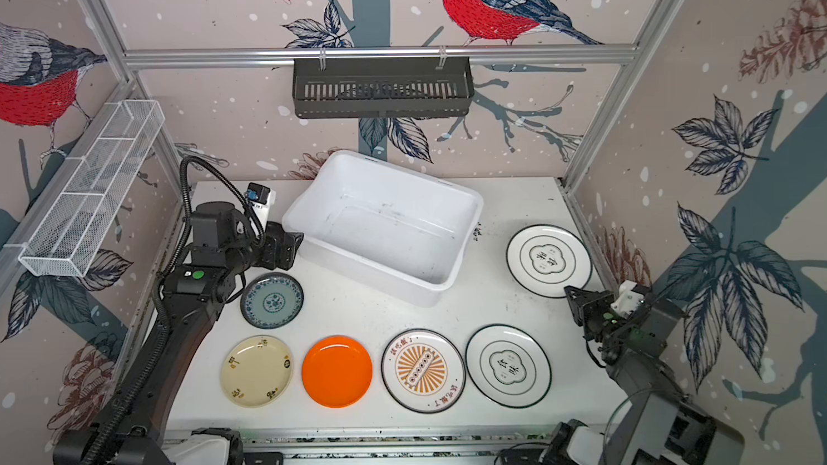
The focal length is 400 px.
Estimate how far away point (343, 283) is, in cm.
101.8
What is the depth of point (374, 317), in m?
0.952
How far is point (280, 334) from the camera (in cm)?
93.1
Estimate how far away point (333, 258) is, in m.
0.908
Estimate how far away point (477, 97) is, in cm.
105.9
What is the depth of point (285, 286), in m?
1.007
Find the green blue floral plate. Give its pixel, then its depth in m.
(271, 300), 0.985 m
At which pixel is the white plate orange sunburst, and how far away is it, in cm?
(422, 370), 86.8 cm
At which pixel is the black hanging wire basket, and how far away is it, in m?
(365, 88), 1.071 m
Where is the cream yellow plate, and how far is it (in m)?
(257, 367), 0.876 m
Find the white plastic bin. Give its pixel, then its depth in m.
(399, 229), 1.128 m
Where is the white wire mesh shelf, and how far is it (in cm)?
(104, 159), 85.4 cm
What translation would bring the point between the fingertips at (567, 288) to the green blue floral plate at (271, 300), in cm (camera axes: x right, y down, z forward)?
-66.4, 4.9, 10.9
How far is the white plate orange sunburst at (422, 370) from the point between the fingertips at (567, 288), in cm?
36.1
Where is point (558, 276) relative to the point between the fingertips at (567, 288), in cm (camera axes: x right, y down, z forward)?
-1.0, -2.4, 1.8
